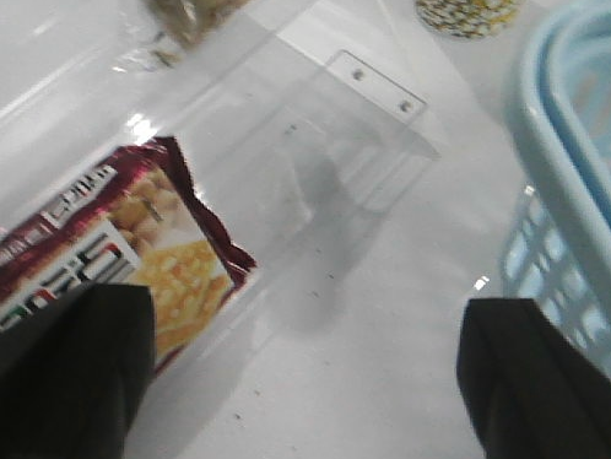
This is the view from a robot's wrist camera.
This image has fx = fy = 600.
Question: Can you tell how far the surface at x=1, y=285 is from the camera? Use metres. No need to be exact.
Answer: The depth is 0.26 m.

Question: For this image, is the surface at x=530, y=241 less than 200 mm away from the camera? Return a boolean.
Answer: False

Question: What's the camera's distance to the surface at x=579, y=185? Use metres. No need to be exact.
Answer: Close to 0.21 m.

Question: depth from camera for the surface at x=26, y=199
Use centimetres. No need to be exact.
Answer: I'd say 43 cm.

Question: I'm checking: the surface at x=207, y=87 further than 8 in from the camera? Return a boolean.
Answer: True

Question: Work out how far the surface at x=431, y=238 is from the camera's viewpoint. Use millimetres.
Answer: The surface at x=431, y=238 sits about 411 mm away.

